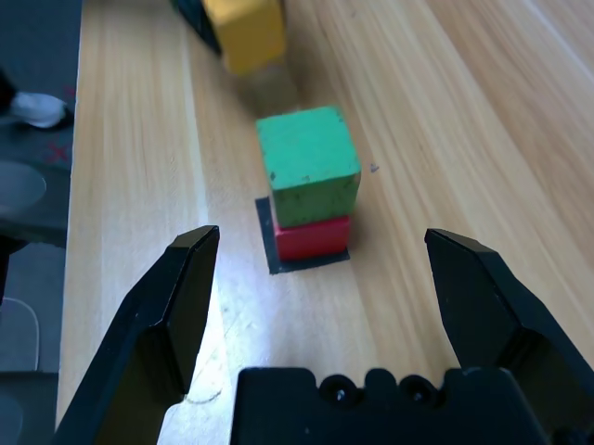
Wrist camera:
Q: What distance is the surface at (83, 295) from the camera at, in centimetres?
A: approx. 21.6 cm
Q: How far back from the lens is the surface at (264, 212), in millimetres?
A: approx. 242 mm
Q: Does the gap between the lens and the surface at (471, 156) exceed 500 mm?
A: nope
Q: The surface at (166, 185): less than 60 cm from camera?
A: yep
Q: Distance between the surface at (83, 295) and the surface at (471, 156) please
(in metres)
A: approx. 0.264 m
